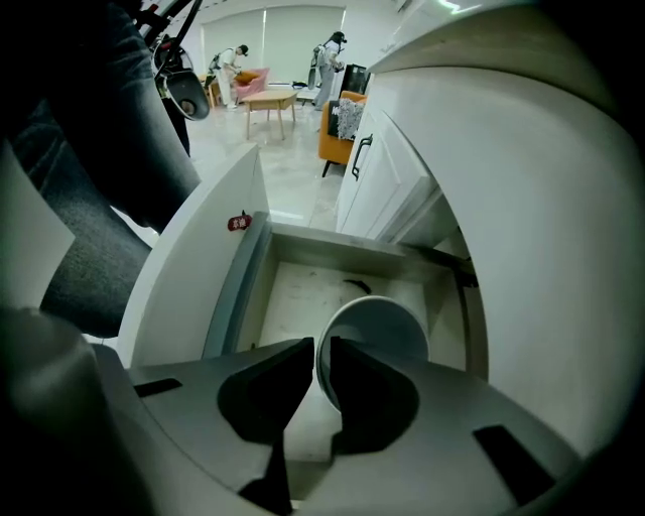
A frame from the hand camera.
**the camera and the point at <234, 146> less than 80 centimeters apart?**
No.

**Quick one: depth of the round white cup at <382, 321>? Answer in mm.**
117

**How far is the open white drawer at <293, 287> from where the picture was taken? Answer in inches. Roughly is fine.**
7

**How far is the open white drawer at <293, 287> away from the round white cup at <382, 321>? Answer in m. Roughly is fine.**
0.11

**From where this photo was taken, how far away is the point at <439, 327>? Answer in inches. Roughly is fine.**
6

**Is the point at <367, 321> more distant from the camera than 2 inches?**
Yes.

